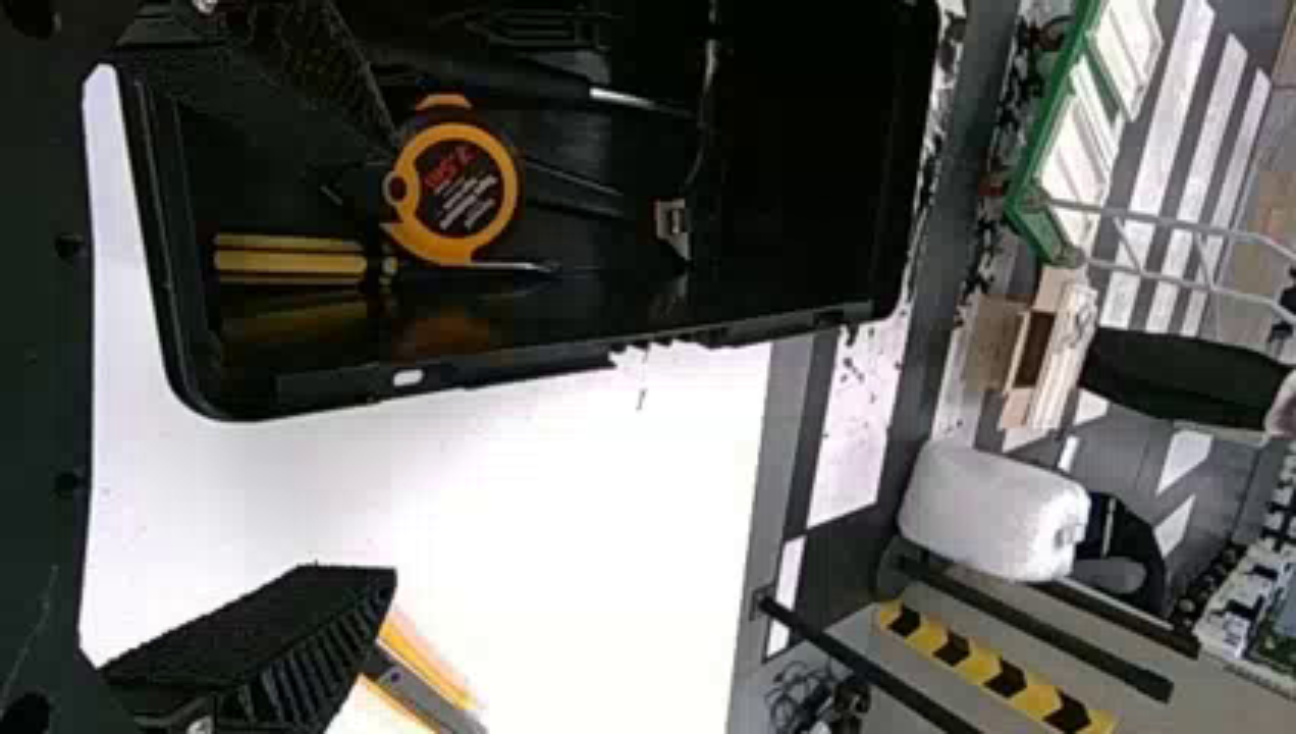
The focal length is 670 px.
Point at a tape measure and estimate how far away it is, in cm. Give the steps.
Pixel: (450, 185)
Edges: (420, 258), (485, 127)
Span in the image = √((485 - 420)² + (258 - 127)²) = 146 px
Physical span ≈ 7.1 cm
Distance from the camera = focal length · physical span / span in the image = 670 · 7.1 / 146 = 32.6 cm
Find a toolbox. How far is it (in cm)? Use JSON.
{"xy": [704, 215], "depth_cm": 46.5}
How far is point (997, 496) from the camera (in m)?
2.198
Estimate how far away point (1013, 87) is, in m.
2.292
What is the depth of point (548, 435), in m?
0.438
